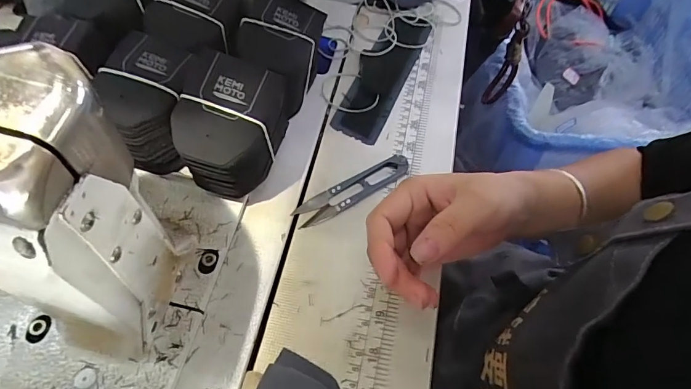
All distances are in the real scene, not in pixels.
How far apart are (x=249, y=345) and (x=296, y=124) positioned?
0.193 meters

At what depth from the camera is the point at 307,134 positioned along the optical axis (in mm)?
379

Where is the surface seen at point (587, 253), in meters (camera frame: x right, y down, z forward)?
(0.168, 0.041, 0.289)

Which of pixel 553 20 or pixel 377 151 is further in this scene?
pixel 553 20

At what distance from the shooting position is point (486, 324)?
1.276ft

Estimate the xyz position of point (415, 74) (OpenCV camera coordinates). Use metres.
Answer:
(0.068, -0.117, 0.409)

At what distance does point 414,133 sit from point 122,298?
0.261 metres

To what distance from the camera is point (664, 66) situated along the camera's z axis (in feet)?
2.696

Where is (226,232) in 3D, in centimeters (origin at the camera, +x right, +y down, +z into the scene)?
(-8.8, 2.9, 31.0)

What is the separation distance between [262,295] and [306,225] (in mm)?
64

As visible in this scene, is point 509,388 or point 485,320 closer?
point 509,388

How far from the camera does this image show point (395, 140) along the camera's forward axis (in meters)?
0.370

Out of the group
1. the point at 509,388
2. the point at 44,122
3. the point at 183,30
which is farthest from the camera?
the point at 183,30

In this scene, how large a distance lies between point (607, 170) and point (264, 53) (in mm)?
309

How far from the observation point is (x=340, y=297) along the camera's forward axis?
300 millimetres

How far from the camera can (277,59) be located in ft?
1.157

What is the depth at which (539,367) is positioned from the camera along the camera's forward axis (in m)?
0.280

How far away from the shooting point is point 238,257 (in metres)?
0.312

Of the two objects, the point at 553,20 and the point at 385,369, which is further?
the point at 553,20

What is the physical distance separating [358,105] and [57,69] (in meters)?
0.263

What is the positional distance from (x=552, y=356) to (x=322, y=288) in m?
0.159

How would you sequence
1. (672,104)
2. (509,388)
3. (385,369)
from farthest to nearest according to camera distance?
(672,104) > (509,388) > (385,369)

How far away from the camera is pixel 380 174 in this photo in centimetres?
35.2
